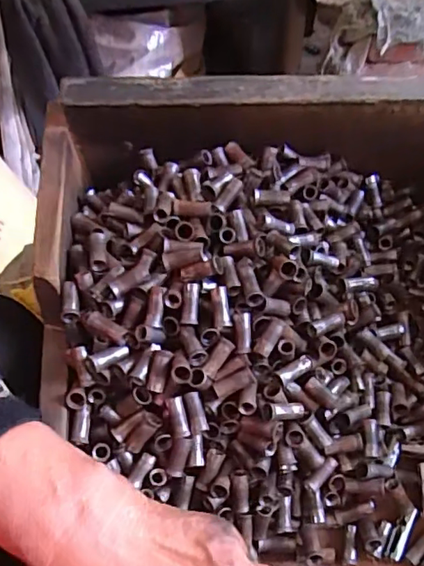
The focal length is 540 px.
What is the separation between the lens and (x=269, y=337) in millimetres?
324

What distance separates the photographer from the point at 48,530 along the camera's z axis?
25.0cm

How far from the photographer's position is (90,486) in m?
0.268

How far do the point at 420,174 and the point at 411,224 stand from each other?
60 millimetres

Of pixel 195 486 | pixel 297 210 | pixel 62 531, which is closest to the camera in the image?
pixel 62 531

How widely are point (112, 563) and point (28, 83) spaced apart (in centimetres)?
78.9

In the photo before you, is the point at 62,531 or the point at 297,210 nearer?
the point at 62,531

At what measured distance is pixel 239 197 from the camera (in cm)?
38.2

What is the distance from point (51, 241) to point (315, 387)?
18.7cm

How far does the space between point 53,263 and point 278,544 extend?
0.224 m

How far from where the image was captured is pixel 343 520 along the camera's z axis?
32.5 cm

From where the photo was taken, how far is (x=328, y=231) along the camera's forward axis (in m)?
0.395

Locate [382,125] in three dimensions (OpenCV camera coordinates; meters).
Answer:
(0.126, -0.109, 0.409)

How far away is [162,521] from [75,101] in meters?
0.274

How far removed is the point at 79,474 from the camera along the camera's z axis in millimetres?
273

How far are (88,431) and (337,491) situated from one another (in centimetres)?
16.1

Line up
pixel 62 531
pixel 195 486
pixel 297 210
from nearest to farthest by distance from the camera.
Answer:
pixel 62 531 < pixel 195 486 < pixel 297 210

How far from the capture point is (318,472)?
0.322 metres

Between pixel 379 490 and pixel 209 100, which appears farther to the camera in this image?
pixel 209 100

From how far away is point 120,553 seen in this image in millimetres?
248

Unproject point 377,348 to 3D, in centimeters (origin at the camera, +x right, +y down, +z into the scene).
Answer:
(11.3, 4.7, 35.8)

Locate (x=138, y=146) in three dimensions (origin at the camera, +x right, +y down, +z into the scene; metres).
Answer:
(-0.050, -0.093, 0.422)
